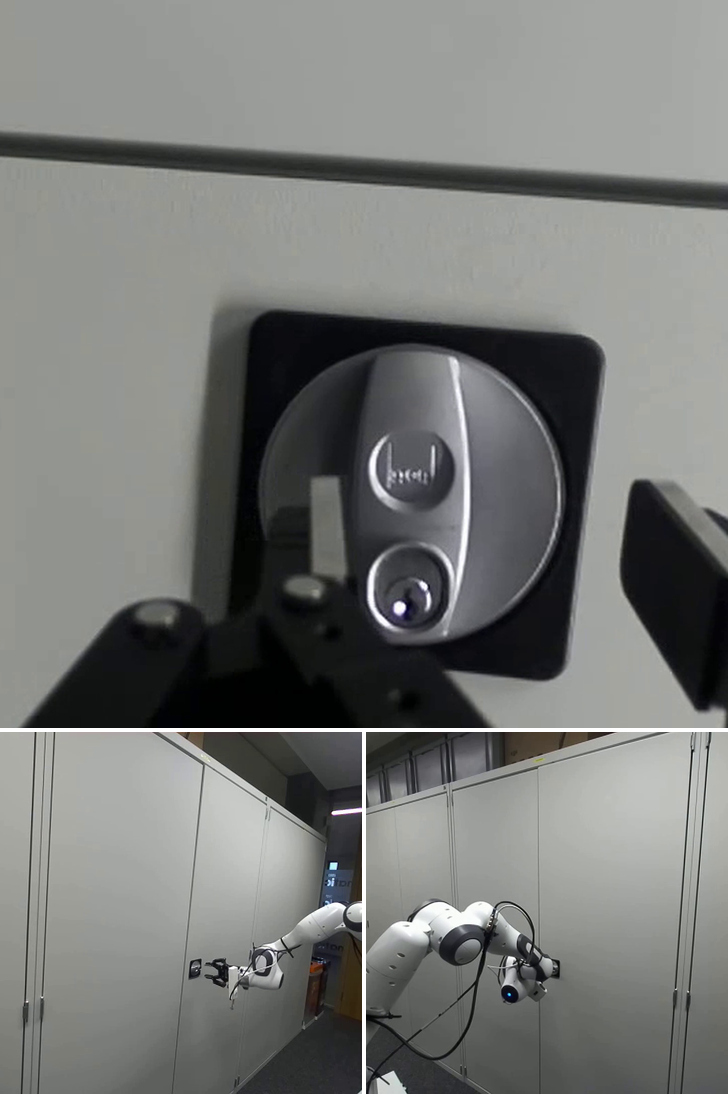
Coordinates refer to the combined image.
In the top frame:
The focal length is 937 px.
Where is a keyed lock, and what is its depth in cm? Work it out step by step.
Position in the image: (413, 475)
Edges: (238, 480), (583, 508)
Size in pixels = sqrt((583 - 238)**2 + (508 - 480)**2) = 346 px
Physical size ~ 8.5 cm
Depth = focal length * physical size / size in pixels = 937 * 8.5 / 346 = 23.0 cm
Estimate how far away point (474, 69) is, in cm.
23.1
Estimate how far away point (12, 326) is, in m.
0.239
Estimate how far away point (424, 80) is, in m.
0.232
